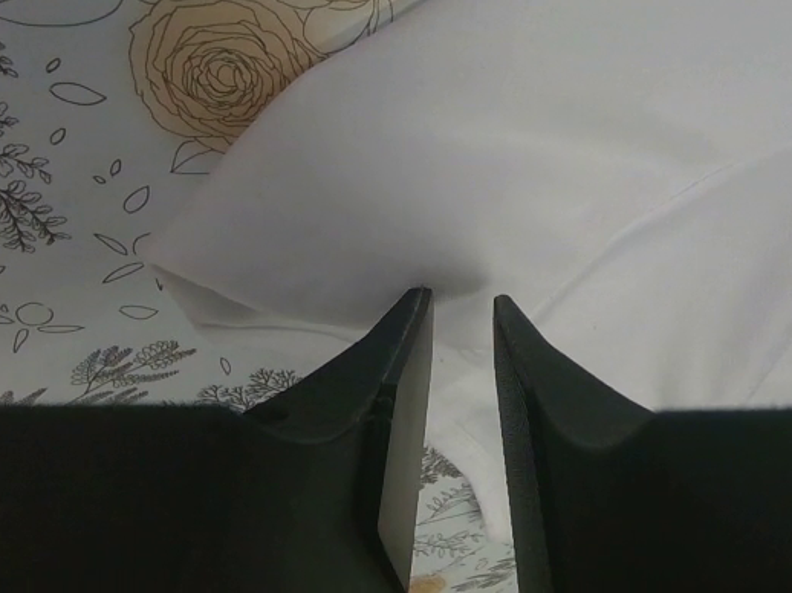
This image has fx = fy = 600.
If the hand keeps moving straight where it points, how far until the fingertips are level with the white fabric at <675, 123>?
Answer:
4.6 centimeters more.
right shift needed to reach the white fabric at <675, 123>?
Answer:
yes
